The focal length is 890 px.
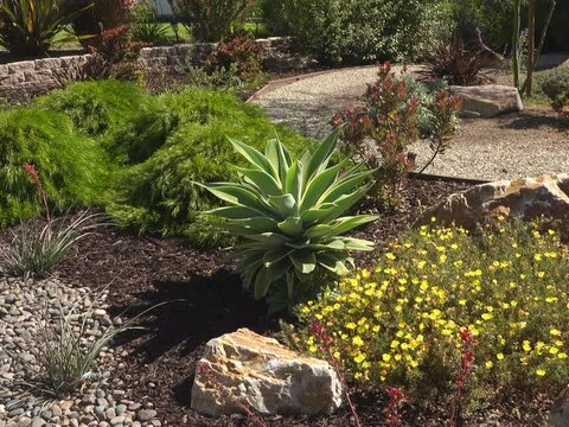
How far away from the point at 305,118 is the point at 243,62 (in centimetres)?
341

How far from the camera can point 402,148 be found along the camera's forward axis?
7.13 m

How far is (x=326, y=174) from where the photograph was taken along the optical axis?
18.2 feet

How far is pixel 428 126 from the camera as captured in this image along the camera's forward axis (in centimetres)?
997

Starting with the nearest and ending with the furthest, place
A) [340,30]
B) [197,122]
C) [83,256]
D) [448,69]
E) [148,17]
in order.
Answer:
[83,256], [197,122], [448,69], [340,30], [148,17]

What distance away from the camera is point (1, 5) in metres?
14.3

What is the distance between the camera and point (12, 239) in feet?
22.4

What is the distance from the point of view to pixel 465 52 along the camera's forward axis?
1322cm

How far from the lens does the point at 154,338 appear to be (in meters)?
5.27

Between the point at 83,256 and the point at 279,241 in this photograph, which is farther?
the point at 83,256

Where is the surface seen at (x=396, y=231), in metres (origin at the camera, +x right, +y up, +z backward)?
(0.85, -0.14, -6.75)

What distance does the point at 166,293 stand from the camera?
5.85 meters

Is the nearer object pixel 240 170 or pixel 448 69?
pixel 240 170

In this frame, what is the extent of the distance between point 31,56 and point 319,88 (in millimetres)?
5013

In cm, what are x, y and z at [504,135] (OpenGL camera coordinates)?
(255, 90, -1030)

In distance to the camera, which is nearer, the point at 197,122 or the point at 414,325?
the point at 414,325

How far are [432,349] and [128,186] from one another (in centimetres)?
366

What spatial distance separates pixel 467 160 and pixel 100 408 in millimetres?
5595

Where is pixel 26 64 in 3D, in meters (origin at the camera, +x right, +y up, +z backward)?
(-3.88, 2.24, -13.34)

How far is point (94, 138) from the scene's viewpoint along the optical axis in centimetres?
872

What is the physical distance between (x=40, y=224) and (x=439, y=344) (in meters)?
3.89

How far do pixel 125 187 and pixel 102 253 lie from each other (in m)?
1.07

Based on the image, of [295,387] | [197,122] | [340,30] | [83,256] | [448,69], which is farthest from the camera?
[340,30]
